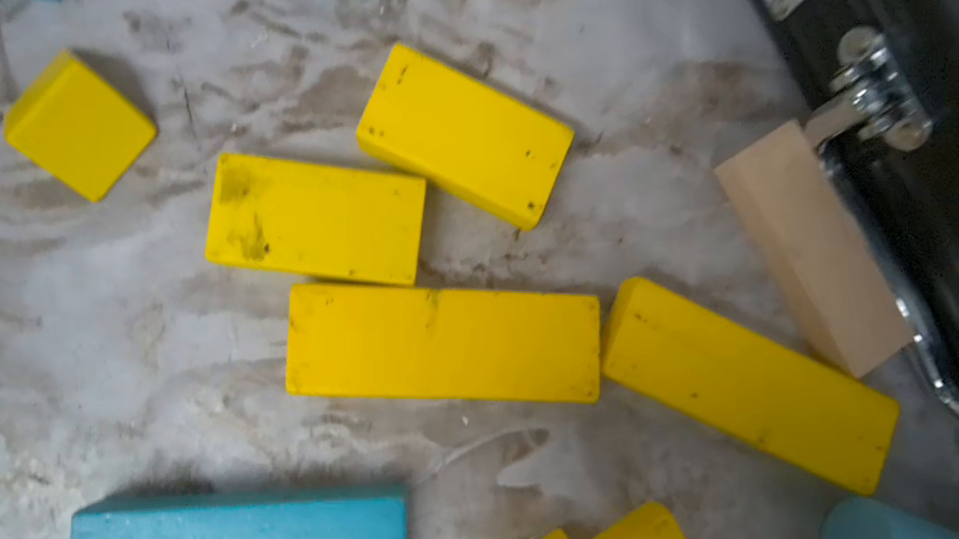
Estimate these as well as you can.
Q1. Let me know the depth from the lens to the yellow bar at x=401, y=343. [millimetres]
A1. about 168 mm

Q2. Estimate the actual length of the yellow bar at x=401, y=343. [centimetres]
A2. about 9 cm

